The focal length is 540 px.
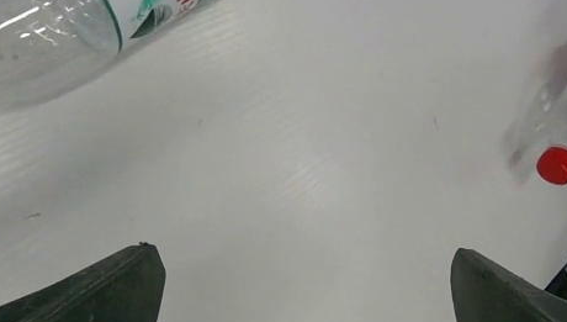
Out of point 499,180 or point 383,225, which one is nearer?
point 383,225

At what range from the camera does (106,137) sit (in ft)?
1.022

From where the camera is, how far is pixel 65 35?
0.258 metres

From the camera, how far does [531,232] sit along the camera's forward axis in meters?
0.504

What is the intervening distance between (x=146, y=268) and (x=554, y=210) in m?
0.498

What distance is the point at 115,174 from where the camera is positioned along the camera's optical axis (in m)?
0.312

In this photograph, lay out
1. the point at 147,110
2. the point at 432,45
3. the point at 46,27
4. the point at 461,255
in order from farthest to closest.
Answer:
the point at 432,45
the point at 147,110
the point at 46,27
the point at 461,255

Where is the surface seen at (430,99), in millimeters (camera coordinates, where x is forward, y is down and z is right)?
(443, -51, 123)

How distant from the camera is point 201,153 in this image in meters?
0.339

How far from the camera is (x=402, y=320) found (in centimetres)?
41.4

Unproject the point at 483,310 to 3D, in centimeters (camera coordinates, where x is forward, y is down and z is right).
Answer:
(11.2, 3.3, 4.4)

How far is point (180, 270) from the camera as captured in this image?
327mm

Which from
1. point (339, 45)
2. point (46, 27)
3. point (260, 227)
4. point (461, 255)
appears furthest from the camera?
point (339, 45)

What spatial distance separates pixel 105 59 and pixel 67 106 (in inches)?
1.53

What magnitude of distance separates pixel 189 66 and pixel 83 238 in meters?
0.120

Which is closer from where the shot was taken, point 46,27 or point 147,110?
point 46,27

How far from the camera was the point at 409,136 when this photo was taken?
1.406ft

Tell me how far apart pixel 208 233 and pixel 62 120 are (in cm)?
10.6

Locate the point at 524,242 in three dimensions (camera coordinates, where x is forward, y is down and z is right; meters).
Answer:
(0.497, 0.079, 0.233)

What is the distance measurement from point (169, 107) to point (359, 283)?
0.612 feet

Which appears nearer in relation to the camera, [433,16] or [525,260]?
[433,16]

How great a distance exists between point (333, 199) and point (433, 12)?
187mm

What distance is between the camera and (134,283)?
0.425 ft
